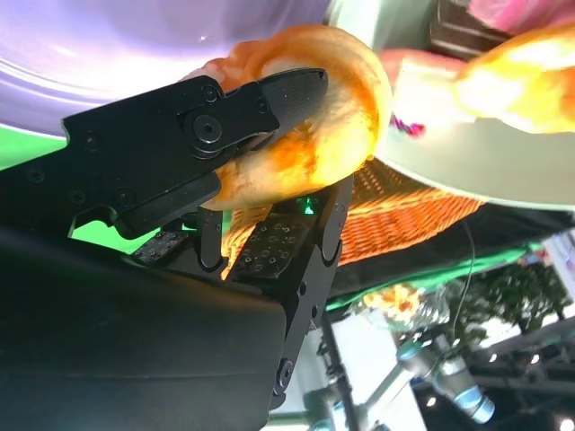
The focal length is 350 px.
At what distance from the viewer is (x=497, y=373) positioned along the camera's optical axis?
4.61 metres

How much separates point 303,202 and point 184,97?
56mm

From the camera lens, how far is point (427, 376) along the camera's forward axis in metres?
1.31

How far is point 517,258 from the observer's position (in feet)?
3.27

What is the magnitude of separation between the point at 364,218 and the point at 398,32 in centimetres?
28.1

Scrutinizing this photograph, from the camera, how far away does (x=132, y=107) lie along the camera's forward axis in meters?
0.07

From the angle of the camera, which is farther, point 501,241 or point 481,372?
point 481,372

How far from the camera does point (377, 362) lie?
1.80 metres

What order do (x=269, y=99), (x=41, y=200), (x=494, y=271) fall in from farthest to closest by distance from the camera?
(x=494, y=271) > (x=269, y=99) > (x=41, y=200)

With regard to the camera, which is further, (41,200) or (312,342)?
(312,342)

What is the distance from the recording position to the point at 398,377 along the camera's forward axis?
1.44 meters

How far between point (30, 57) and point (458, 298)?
44.69 inches

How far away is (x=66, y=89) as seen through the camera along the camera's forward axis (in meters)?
0.18

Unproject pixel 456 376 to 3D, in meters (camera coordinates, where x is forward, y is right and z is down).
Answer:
(1.056, 0.503, 0.496)

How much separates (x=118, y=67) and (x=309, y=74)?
13.5 centimetres

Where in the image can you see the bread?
[332,108]

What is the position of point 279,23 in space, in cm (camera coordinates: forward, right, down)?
(19.0, -0.7, -10.5)

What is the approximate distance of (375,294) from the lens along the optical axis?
97.8 cm
